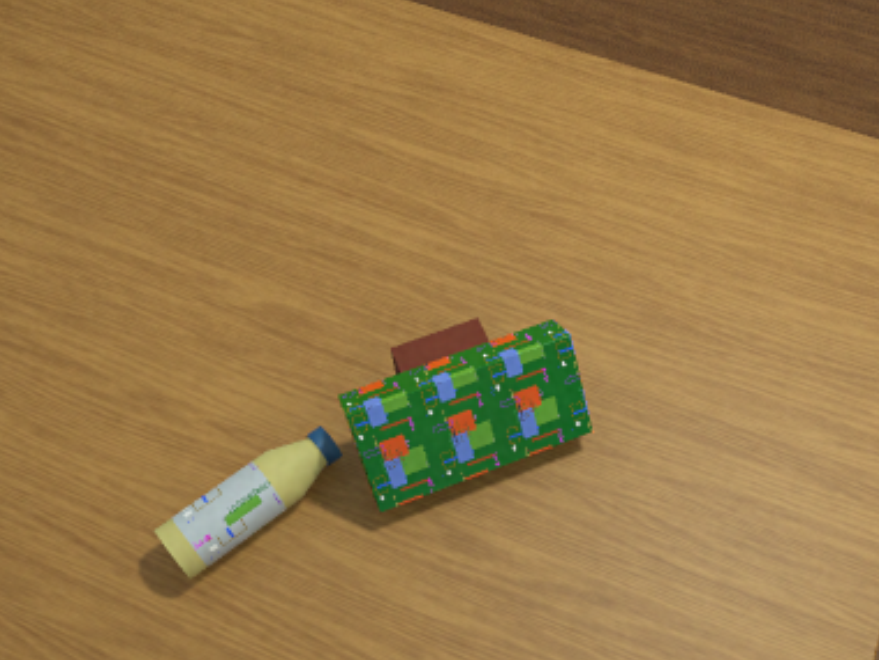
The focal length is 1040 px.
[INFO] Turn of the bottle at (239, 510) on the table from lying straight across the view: 38 degrees
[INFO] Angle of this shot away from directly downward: 33 degrees
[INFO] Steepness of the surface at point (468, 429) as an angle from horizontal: 54 degrees
